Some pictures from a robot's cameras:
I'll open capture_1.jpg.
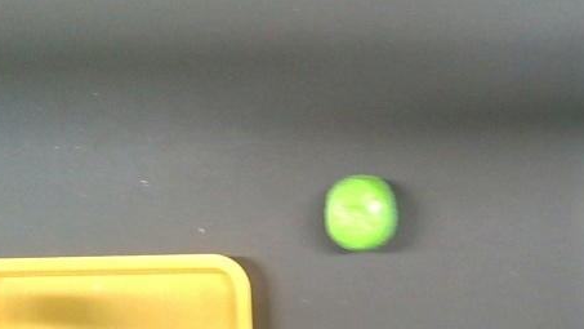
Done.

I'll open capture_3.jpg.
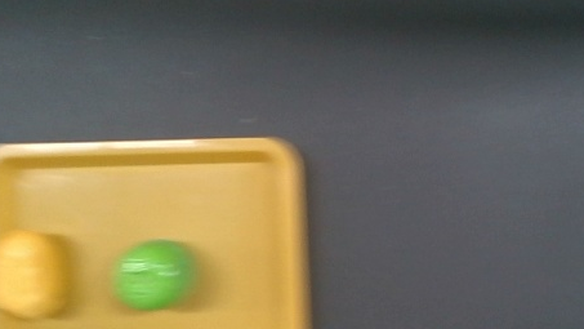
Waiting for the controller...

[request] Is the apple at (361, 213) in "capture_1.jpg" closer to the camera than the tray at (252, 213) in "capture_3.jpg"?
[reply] yes
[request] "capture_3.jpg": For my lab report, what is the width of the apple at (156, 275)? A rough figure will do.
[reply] 3in
